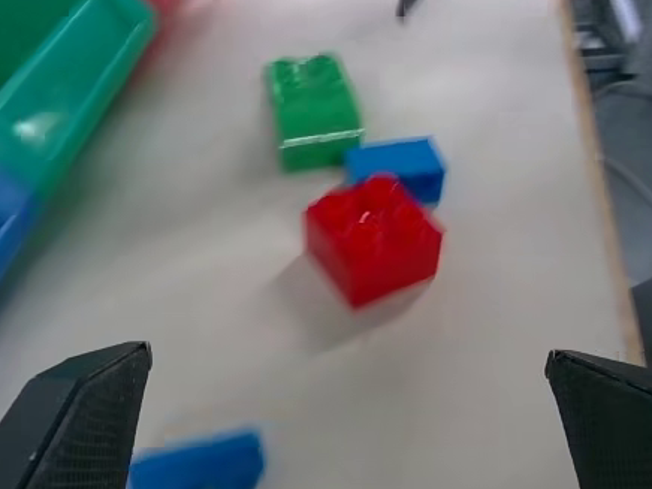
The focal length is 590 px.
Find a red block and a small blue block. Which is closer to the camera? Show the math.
Red block: at (373, 238), depth ≈ 17.9 cm
Small blue block: at (413, 159), depth ≈ 21.2 cm
Comparison: 17.9 < 21.2
Answer: red block
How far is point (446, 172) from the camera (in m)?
0.229
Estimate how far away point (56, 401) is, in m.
0.072
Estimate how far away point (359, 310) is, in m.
0.189
